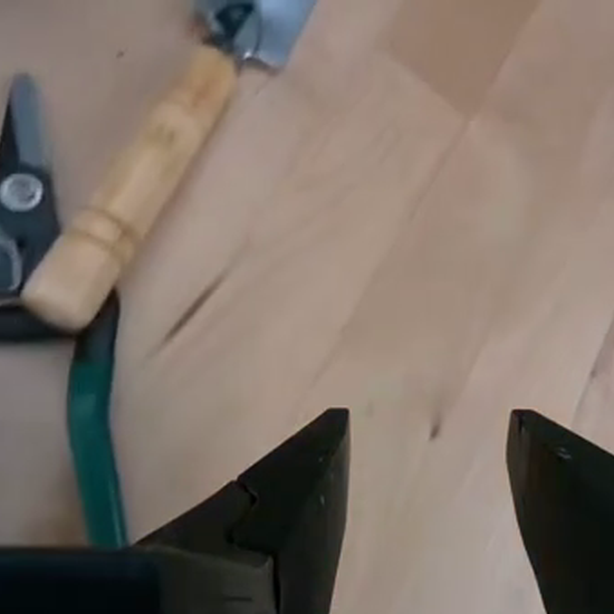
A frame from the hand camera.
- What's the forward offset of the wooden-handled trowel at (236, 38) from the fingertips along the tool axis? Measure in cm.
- 11 centimetres
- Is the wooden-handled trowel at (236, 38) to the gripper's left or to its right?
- left
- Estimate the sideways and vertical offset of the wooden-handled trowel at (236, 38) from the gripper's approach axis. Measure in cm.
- left by 6 centimetres, up by 8 centimetres
